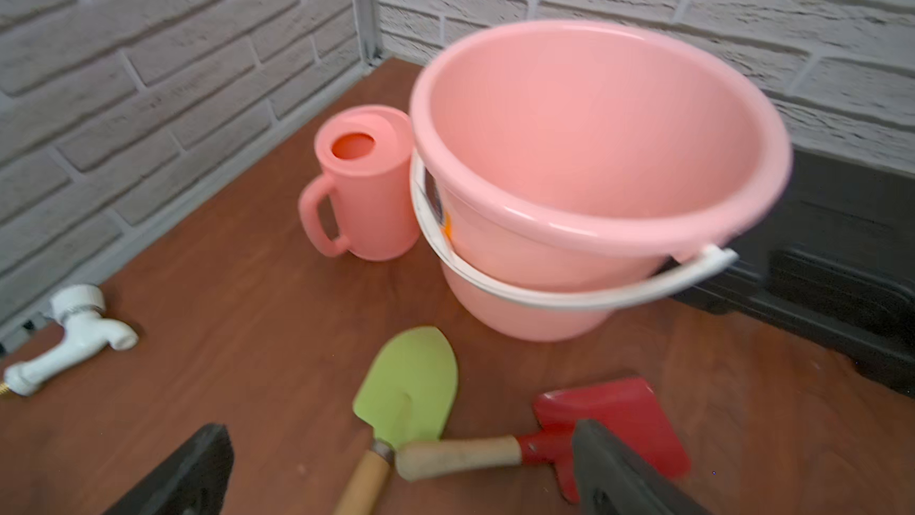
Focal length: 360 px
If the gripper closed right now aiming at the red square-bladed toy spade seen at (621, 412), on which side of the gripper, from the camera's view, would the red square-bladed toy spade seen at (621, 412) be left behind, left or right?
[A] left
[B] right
[B]
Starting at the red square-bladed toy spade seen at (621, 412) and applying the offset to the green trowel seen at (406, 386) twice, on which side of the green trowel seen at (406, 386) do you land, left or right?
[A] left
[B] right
[A]
